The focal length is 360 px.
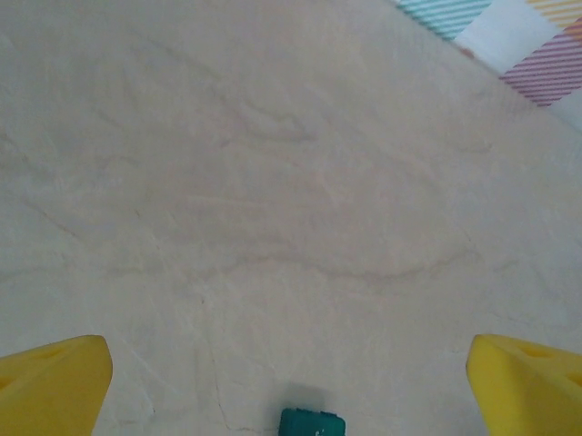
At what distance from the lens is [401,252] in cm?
32.4

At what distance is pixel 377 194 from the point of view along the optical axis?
334 millimetres

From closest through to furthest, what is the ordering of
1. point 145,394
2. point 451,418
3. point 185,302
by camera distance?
1. point 145,394
2. point 185,302
3. point 451,418

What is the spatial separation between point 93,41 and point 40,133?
8.8cm

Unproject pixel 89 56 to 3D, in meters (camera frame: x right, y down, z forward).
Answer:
(-0.148, -0.123, 0.266)

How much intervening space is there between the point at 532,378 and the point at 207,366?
0.203 m

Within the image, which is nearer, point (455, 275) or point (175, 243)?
point (175, 243)

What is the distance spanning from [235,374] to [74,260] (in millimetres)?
128

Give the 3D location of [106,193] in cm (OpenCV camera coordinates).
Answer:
(-12.2, -1.7, 24.2)

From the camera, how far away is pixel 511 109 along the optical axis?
463mm

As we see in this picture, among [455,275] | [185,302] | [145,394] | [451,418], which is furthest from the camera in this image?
[455,275]

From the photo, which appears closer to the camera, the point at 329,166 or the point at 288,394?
the point at 288,394

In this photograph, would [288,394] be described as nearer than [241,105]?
Yes

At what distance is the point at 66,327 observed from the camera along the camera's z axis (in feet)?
0.692

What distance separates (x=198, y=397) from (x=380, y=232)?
19.8 cm

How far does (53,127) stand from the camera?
24.2 centimetres

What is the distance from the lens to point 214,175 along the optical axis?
27.6 centimetres

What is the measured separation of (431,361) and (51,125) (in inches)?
13.55

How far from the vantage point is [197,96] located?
0.958 ft

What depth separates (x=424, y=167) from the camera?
14.49 inches

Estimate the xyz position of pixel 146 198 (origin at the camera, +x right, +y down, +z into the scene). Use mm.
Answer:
(-98, -15, 252)

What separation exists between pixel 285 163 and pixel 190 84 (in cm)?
10.2

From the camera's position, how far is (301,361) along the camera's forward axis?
0.259 m
